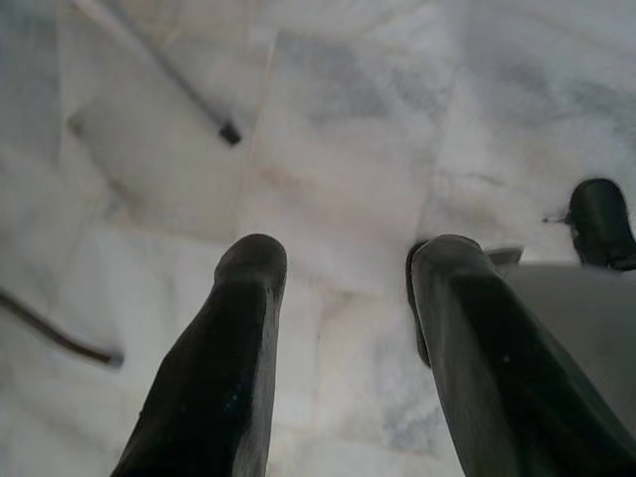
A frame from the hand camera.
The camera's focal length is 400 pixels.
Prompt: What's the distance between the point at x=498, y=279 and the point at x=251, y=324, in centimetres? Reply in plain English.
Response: The point at x=498, y=279 and the point at x=251, y=324 are 4.7 cm apart.

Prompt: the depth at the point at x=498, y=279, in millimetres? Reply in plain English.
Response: Seen from the camera, the point at x=498, y=279 lies at a depth of 77 mm.

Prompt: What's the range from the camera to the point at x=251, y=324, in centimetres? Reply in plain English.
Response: Seen from the camera, the point at x=251, y=324 lies at a depth of 6.7 cm.

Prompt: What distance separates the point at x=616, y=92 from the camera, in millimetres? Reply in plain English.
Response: From the lens, the point at x=616, y=92 is about 515 mm away.

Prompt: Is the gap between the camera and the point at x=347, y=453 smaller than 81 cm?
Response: Yep.

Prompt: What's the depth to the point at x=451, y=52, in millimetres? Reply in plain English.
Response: The point at x=451, y=52 is at a depth of 533 mm.

